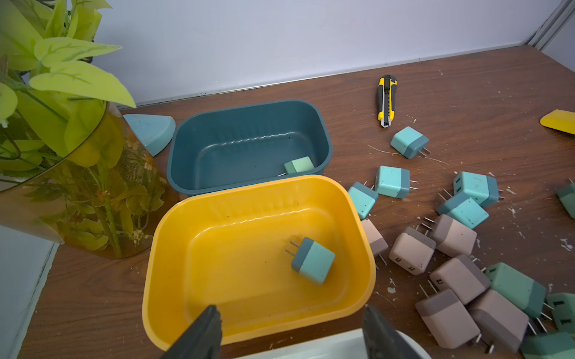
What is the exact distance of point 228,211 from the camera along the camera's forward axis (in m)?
0.298

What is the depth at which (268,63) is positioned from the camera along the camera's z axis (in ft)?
1.633

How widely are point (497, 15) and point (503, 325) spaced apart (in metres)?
0.683

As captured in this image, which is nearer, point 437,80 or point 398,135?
point 398,135

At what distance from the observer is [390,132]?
40.4cm

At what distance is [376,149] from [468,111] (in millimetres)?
240

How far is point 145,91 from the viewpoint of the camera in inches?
19.54

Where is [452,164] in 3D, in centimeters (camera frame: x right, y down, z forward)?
(29.3, -5.1, 35.9)

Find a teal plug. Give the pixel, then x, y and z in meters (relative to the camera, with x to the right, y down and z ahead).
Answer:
[312,261], at (0.030, 0.077, 0.253)

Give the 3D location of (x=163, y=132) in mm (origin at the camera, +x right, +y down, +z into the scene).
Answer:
(-251, -118, 408)

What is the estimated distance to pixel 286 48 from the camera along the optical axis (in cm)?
47.9

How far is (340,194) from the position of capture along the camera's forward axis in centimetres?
26.6

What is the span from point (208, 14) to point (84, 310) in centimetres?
51.7

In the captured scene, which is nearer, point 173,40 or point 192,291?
point 192,291

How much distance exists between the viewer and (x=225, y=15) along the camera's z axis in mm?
414

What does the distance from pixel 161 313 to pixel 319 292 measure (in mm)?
180

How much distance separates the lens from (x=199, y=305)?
10.10 inches

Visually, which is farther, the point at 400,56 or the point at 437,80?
the point at 400,56

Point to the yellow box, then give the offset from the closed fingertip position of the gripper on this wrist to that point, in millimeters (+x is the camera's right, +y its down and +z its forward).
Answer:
(250, 190), offset (-52, -56, 180)
